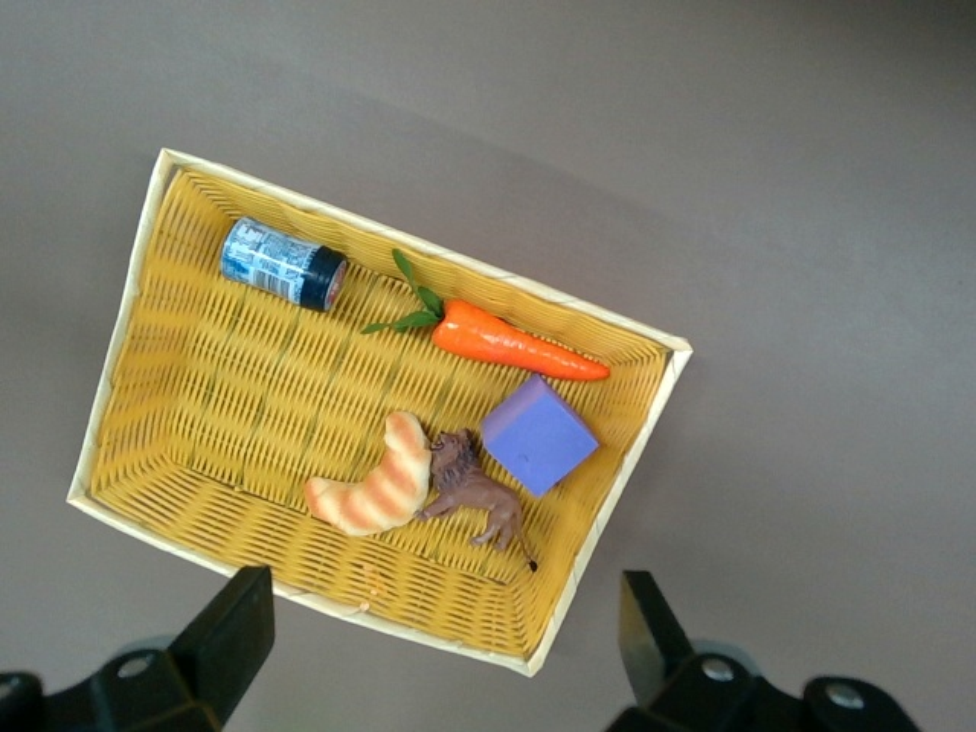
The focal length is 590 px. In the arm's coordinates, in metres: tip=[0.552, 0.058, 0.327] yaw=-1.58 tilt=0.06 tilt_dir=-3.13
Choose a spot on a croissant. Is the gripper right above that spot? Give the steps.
Croissant: pixel (377, 504)
Where the gripper would land: (474, 369)
Offset right in the picture ≈ -0.078 m
Offset up in the picture ≈ -0.102 m
Picture right, in the arm's axes = (cos(yaw), sin(yaw)) = (cos(-1.58), sin(-1.58)) = (-0.009, -1.000)
Picture up, in the arm's axes = (-sin(yaw), cos(yaw)) = (1.000, -0.009)
Move = offset right * picture right + offset up * picture up = -0.078 * (-0.009, -1.000) + (-0.102) * (1.000, -0.009) = (-0.101, 0.079) m
Goal = tip + move = (0.552, 0.058) + (-0.101, 0.079) = (0.451, 0.137) m
Length of the move = sqrt((-0.101)^2 + 0.079^2) = 0.128 m
Lined up (within 0.02 m)? 0.128 >= 0.02, so no
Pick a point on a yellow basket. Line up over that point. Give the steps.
Yellow basket: pixel (235, 395)
Where the gripper would land: (474, 369)
Offset right in the picture ≈ -0.199 m
Offset up in the picture ≈ -0.021 m
Picture right, in the arm's axes = (cos(yaw), sin(yaw)) = (cos(-1.58), sin(-1.58)) = (-0.009, -1.000)
Picture up, in the arm's axes = (-sin(yaw), cos(yaw)) = (1.000, -0.009)
Move = offset right * picture right + offset up * picture up = -0.199 * (-0.009, -1.000) + (-0.021) * (1.000, -0.009) = (-0.019, 0.199) m
Goal = tip + move = (0.552, 0.058) + (-0.019, 0.199) = (0.533, 0.257) m
Length of the move = sqrt((-0.019)^2 + 0.199^2) = 0.200 m
Already lined up (within 0.02 m)? 0.200 >= 0.02, so no
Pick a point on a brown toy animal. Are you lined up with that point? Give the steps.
Brown toy animal: pixel (462, 484)
Where the gripper would land: (474, 369)
Offset right in the picture ≈ -0.010 m
Offset up in the picture ≈ -0.088 m
Picture right, in the arm's axes = (cos(yaw), sin(yaw)) = (cos(-1.58), sin(-1.58)) = (-0.009, -1.000)
Picture up, in the arm's axes = (-sin(yaw), cos(yaw)) = (1.000, -0.009)
Move = offset right * picture right + offset up * picture up = -0.010 * (-0.009, -1.000) + (-0.088) * (1.000, -0.009) = (-0.088, 0.011) m
Goal = tip + move = (0.552, 0.058) + (-0.088, 0.011) = (0.464, 0.069) m
Length of the move = sqrt((-0.088)^2 + 0.011^2) = 0.089 m
Lined up (within 0.02 m)? 0.089 >= 0.02, so no
